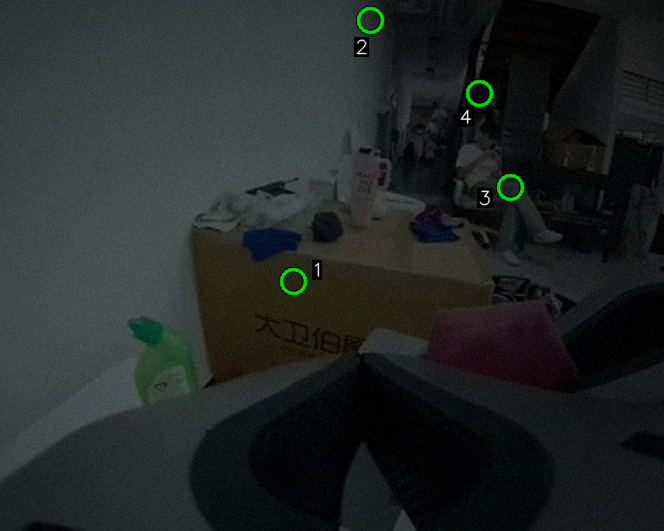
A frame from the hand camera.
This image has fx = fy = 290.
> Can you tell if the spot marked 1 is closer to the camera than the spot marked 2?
Yes.
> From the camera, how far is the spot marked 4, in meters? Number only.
3.18
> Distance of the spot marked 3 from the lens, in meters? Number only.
2.04
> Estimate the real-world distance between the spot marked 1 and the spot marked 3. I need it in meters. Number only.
2.09
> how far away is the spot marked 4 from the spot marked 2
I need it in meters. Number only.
2.08
